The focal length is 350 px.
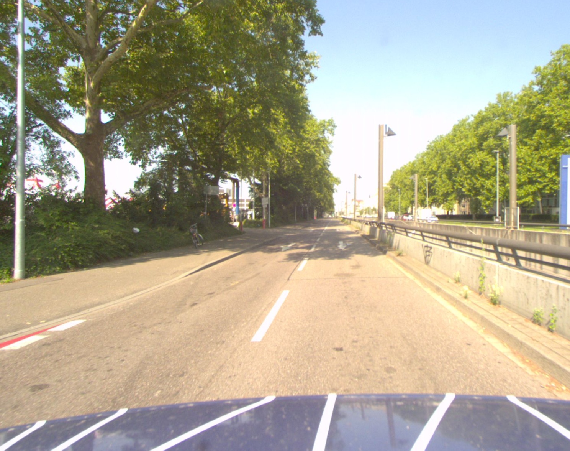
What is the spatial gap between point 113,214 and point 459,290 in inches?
575

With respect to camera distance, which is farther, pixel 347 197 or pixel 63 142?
pixel 347 197

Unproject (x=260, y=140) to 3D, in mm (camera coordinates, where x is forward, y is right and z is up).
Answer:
(26406, -1595, 6281)

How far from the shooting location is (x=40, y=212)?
36.2 ft

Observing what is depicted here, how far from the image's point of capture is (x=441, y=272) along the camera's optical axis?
7.64m

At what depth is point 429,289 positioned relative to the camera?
696 cm

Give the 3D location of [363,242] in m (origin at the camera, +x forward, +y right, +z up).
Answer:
(19.89, 4.71, -1.01)

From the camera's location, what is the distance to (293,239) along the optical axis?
976 inches

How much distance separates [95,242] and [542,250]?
18787 mm

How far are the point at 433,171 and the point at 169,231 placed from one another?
66213 millimetres

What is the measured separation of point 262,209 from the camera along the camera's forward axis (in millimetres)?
45616

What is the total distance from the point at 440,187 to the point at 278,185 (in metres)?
33.3

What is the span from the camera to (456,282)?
659cm

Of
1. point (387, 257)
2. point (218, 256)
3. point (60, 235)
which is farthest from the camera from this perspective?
point (218, 256)

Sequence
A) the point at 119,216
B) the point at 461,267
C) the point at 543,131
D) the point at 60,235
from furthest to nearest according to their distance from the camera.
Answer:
the point at 543,131 → the point at 119,216 → the point at 60,235 → the point at 461,267

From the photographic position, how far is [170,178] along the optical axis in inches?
820

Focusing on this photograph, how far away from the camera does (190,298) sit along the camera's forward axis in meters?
7.92

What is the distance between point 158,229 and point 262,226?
23.0 meters

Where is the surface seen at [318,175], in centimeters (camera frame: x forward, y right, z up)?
(6563, 685, 945)

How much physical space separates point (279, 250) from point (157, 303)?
10.4 metres

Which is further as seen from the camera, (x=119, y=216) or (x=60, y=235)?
(x=119, y=216)

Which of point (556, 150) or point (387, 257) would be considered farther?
point (556, 150)

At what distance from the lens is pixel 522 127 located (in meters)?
35.7
